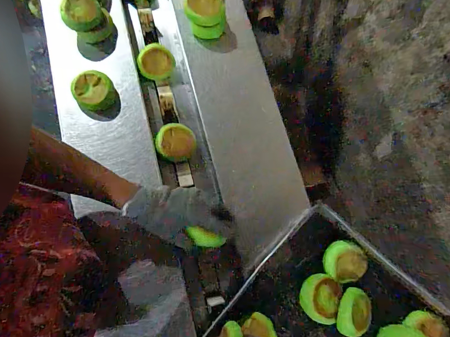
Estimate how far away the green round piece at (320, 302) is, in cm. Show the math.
Edge pixels: (322, 273), (322, 325)
Real size: about 9.3 cm
Size in pixels = 325 - 273 = 52 px
Focal length: about 310 px
Depth = focal length * real size / size in pixels = 310 * 9.3 / 52 = 55.4 cm
